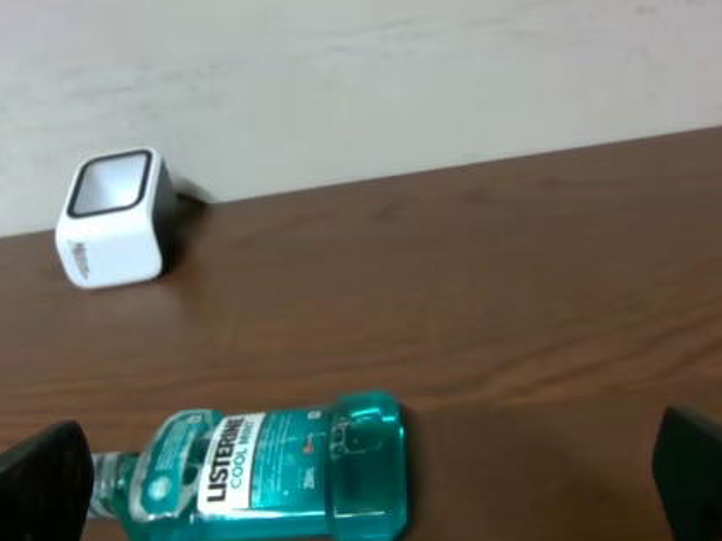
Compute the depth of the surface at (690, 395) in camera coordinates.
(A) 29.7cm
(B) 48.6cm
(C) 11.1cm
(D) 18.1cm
A
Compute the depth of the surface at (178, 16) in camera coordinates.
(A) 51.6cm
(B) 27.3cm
A
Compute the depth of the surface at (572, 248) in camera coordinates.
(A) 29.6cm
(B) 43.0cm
B
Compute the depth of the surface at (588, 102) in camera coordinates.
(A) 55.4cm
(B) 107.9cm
A
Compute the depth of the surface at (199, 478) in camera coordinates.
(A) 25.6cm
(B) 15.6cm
A
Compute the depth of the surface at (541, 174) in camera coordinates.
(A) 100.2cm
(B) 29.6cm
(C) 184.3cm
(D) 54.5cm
D
